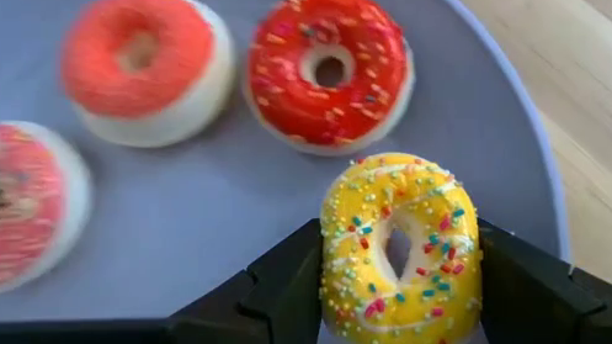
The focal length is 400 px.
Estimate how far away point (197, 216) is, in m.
0.130
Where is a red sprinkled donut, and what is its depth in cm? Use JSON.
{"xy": [124, 91], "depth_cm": 11.2}
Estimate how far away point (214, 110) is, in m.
0.120
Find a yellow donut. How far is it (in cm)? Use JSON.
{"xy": [400, 319], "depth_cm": 8.4}
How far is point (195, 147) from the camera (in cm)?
13.0
